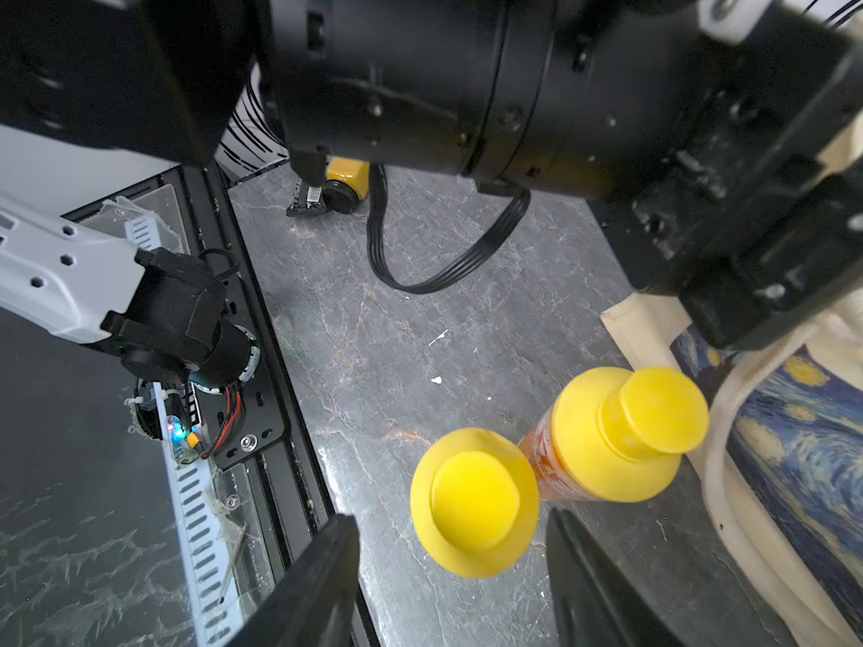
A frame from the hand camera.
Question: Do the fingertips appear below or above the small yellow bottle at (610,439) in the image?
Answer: In the image, the fingertips are below the small yellow bottle at (610,439).

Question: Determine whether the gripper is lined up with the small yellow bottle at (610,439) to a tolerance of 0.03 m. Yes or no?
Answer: No

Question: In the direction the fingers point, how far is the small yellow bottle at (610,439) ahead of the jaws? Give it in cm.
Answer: 4.2 cm or so.

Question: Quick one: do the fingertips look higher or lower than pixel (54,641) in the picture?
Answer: In the picture, the fingertips appear higher than pixel (54,641).

